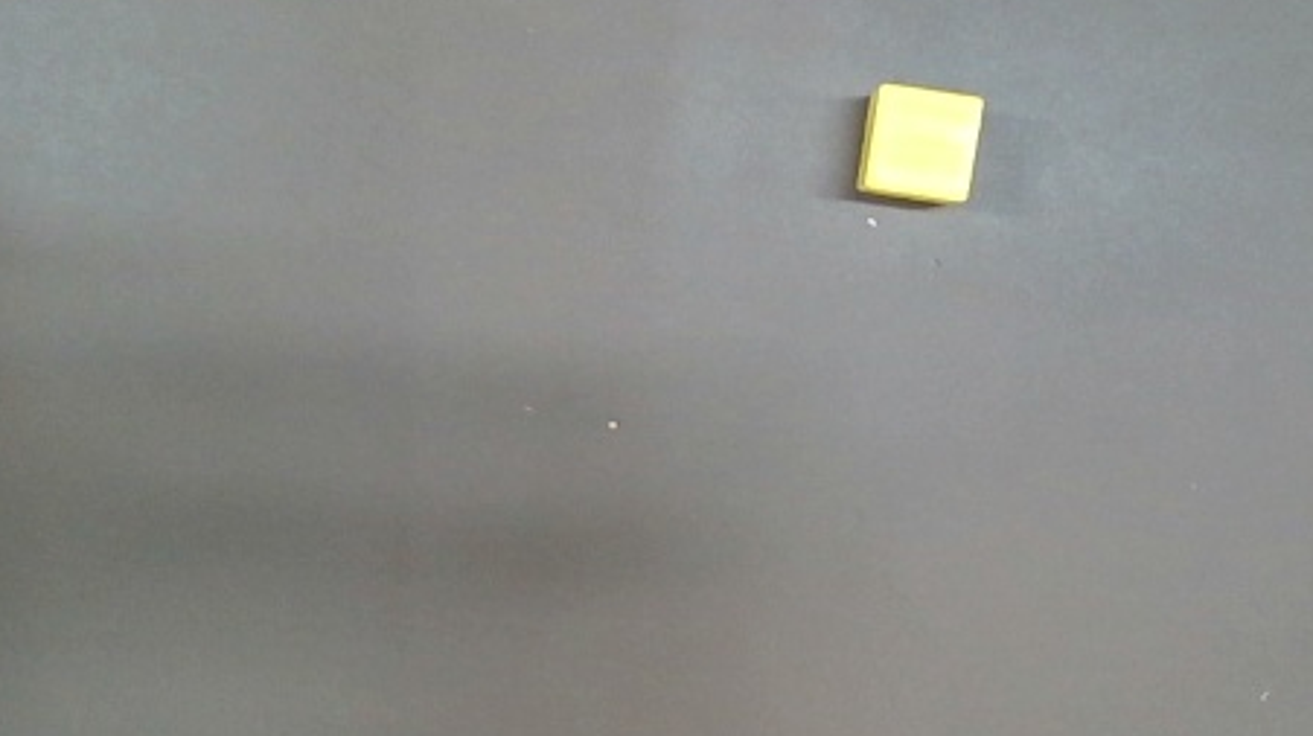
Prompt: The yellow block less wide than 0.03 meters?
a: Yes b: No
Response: b

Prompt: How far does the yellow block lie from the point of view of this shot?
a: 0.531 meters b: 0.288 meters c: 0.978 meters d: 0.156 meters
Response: a

